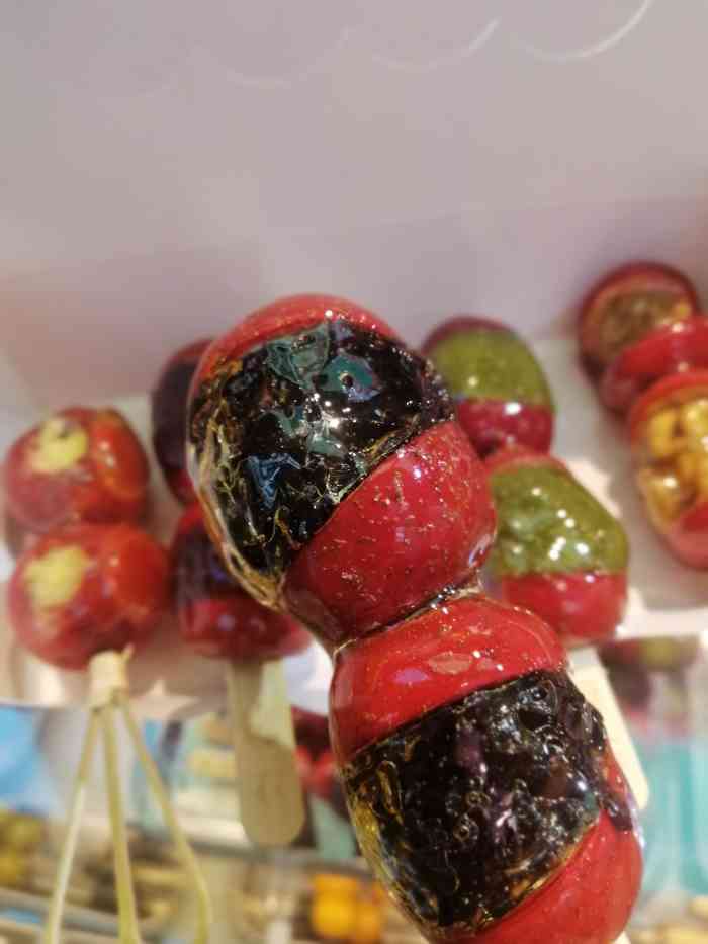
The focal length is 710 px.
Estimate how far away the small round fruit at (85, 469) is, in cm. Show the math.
Edge pixels: (3, 469), (149, 469)
Real size ≈ 4.4 cm
Size in the image = 149 − 3 = 146 px
Depth = focal length × real size / size in the image = 710 × 4.4 / 146 = 21.4 cm
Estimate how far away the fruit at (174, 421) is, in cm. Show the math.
Edge pixels: (200, 339), (180, 505)
Real size ≈ 5.4 cm
Size in the image = √((200 − 180)² + (505 − 339)²) = 167 px
Depth = focal length × real size / size in the image = 710 × 5.4 / 167 = 23.0 cm
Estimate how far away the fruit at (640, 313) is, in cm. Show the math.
Edge pixels: (579, 358), (692, 283)
Real size ≈ 4.5 cm
Size in the image = √((692 − 579)² + (358 − 283)²) = 136 px
Depth = focal length × real size / size in the image = 710 × 4.5 / 136 = 23.5 cm
